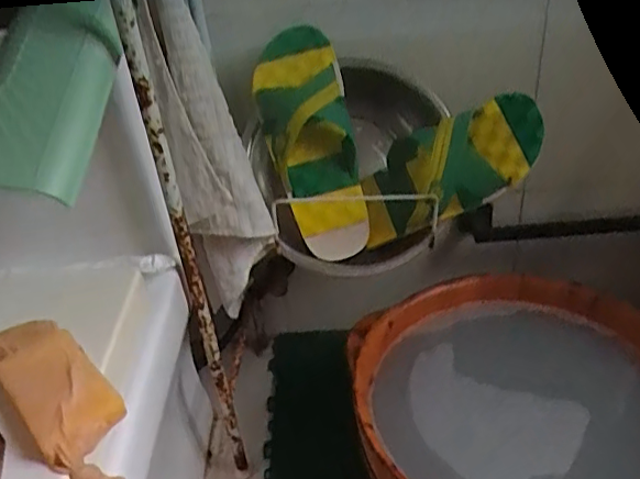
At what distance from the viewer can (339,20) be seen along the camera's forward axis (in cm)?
106.8

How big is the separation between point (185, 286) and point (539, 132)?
1.349 feet

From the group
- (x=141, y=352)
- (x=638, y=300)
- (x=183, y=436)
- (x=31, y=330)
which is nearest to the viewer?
(x=31, y=330)

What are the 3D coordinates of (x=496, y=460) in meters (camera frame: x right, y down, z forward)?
(0.177, 0.223, 0.624)

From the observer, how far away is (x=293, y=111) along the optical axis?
691 millimetres

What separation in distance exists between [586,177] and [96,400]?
71.4 centimetres

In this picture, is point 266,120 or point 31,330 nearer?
point 31,330

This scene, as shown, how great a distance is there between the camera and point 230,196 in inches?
24.43

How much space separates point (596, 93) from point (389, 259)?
1.141 ft

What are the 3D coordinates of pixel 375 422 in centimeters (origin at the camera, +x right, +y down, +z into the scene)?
(5.8, 19.2, 65.3)

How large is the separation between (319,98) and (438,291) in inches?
11.15

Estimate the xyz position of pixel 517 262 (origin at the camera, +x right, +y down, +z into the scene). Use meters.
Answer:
(0.280, 0.032, 0.881)

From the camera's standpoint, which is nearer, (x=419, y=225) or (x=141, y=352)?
(x=141, y=352)

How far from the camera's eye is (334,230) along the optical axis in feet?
2.423

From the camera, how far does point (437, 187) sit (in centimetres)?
66.4

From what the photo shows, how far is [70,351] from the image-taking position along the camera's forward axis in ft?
1.561

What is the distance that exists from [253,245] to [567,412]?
374 mm

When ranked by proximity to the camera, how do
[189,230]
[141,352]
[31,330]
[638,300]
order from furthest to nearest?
1. [638,300]
2. [189,230]
3. [141,352]
4. [31,330]

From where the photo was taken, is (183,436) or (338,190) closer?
(338,190)

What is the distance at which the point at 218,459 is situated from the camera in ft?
3.022

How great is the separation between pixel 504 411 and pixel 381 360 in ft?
0.493

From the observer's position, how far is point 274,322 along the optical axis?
3.528 feet

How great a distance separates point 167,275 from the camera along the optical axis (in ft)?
2.072
